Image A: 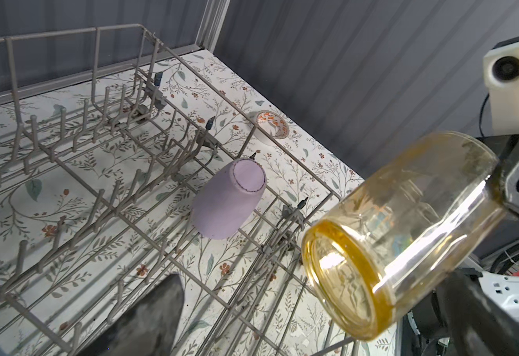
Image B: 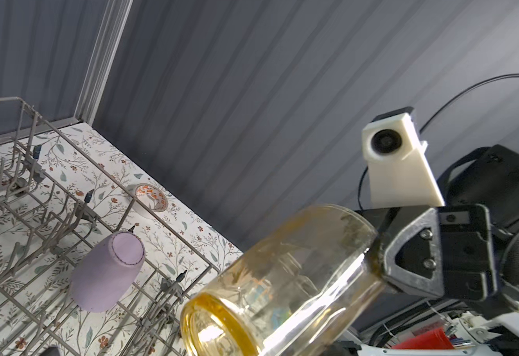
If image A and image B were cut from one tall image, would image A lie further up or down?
down
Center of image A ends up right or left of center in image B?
left
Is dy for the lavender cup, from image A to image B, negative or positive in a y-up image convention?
negative
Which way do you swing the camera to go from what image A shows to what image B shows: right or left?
right
